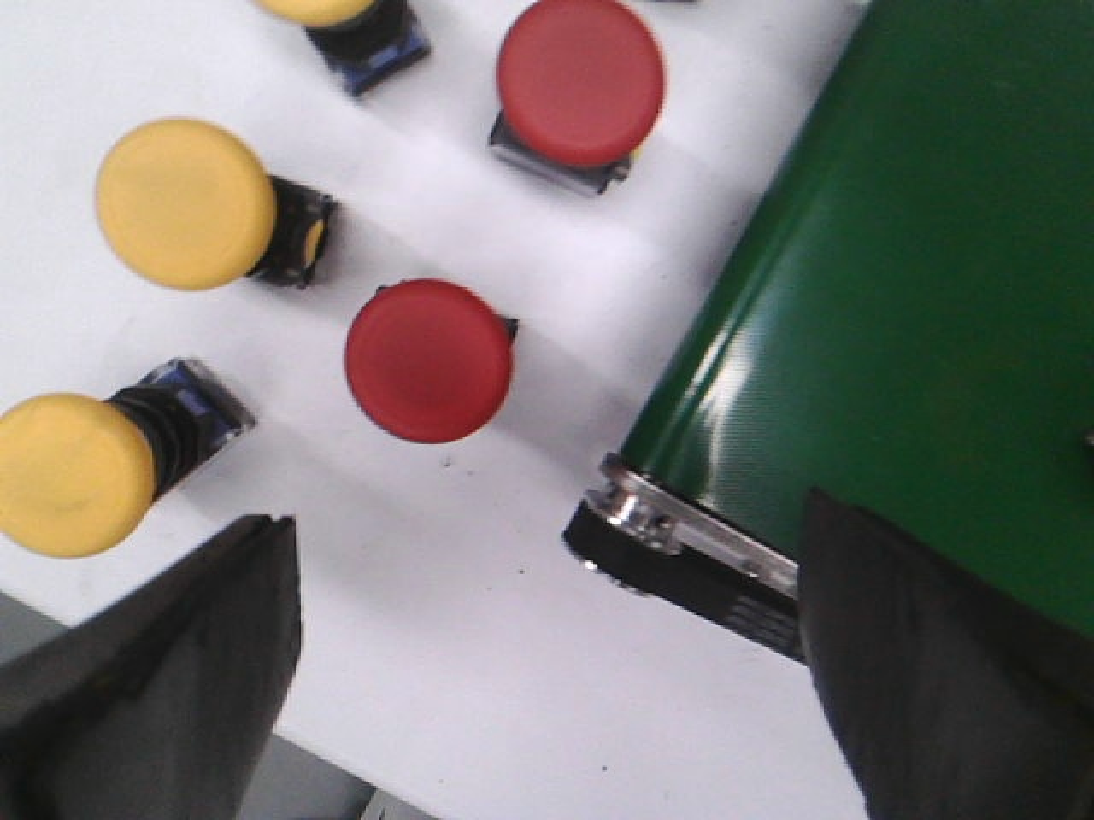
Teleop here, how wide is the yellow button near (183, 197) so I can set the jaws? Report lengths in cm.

3.7

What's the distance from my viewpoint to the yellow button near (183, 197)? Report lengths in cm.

18.4

